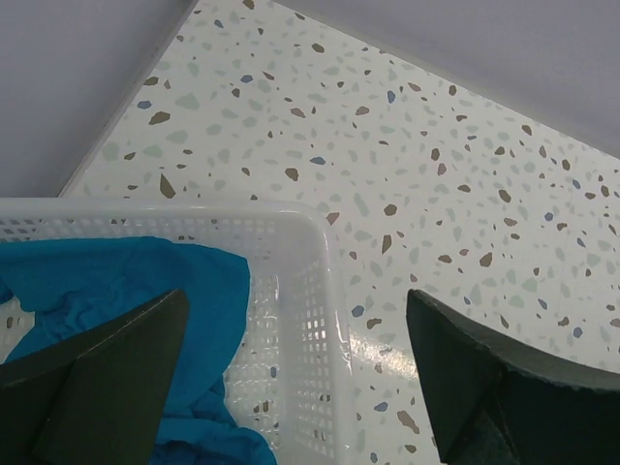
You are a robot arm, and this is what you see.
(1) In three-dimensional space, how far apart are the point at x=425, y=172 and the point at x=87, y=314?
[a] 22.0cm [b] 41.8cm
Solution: [b]
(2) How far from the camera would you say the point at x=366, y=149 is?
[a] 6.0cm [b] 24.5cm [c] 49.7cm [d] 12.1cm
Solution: [c]
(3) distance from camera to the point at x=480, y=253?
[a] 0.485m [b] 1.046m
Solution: [a]
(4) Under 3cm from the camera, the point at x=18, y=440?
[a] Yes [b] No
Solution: [b]
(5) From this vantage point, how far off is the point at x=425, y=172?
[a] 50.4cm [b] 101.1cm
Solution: [a]
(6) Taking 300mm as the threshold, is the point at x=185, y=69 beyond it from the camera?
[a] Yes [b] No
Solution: [a]
